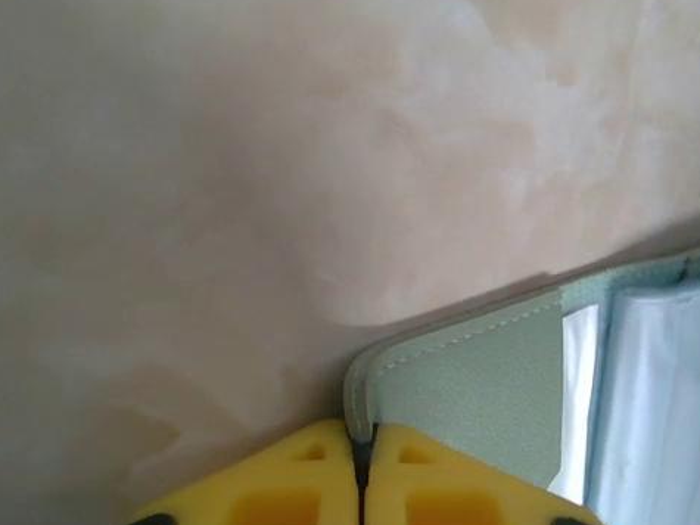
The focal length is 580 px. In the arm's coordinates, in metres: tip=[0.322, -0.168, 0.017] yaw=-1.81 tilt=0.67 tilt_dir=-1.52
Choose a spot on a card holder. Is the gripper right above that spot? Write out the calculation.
Card holder: pixel (684, 342)
Going straight down, the gripper lands at: (349, 443)
Gap right in the image ≈ 0.089 m
Gap up in the image ≈ -0.001 m
Image right, in the arm's axes = (cos(yaw), sin(yaw)) = (cos(-1.81), sin(-1.81)) = (-0.237, -0.972)
Image up, in the arm's axes = (-sin(yaw), cos(yaw)) = (0.972, -0.237)
Move = gap right × image right + gap up × image up = 0.089 × (-0.237, -0.972) + (-0.001) × (0.972, -0.237) = (-0.022, -0.086) m
Target = tip + move = (0.322, -0.168) + (-0.022, -0.086) = (0.300, -0.254) m
Length of the move = √((-0.022)² + (-0.086)²) = 0.089 m
Lined up (within 0.02 m)? 0.089 ≥ 0.02, so no
